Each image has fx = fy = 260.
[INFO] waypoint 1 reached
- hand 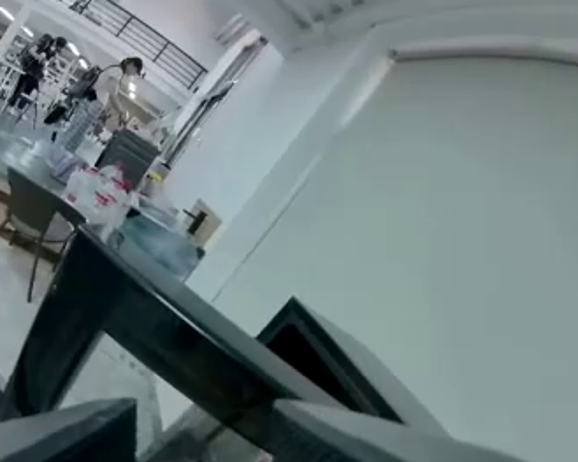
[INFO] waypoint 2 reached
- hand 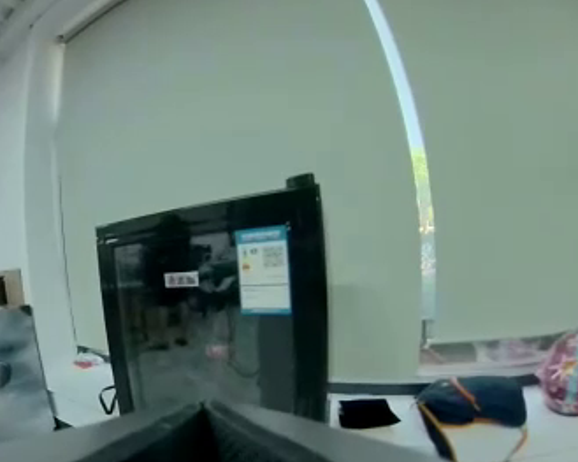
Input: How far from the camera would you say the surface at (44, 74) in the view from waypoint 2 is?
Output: Roughly 1.09m.
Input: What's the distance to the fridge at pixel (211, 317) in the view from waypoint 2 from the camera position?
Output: Close to 0.34m.
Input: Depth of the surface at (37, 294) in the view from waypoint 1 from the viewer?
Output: The depth is 1.07m.
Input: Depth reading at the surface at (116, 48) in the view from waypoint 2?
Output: I'd estimate 1.12m.
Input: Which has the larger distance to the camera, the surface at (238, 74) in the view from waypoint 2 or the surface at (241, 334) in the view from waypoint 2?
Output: I think the surface at (238, 74) in the view from waypoint 2.
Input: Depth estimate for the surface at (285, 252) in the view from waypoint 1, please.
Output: The surface at (285, 252) in the view from waypoint 1 sits about 1.44m away.
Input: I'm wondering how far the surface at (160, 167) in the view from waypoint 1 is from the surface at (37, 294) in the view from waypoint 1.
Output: approx 2.94m
